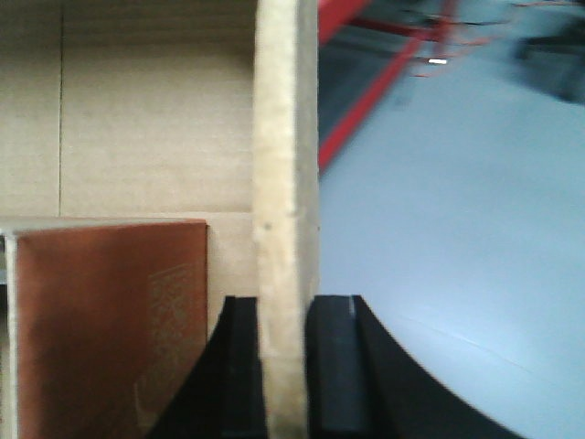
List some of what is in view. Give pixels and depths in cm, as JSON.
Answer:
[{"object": "small box", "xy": [101, 320], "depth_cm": 17.5}]

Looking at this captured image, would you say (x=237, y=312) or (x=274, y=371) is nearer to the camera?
(x=274, y=371)

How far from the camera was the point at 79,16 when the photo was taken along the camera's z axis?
0.274m

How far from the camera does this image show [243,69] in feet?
0.866

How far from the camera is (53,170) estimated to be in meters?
0.281

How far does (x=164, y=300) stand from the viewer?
22.0 cm

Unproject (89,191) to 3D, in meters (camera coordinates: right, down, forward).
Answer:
(-0.123, -0.008, 0.276)

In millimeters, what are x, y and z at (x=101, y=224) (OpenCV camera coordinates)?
(-84, 9, 200)

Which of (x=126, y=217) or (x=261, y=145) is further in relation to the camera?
(x=126, y=217)

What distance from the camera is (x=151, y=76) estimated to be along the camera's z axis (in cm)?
26.6

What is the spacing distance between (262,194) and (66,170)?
9.32 inches

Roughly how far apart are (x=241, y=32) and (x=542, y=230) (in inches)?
45.20

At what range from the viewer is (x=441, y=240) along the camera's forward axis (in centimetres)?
120.8

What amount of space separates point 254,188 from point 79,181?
228 mm

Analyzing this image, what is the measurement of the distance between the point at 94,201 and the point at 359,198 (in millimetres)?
877

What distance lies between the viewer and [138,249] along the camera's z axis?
197 mm

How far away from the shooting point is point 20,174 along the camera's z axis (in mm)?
284

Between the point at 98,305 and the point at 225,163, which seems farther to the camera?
the point at 225,163
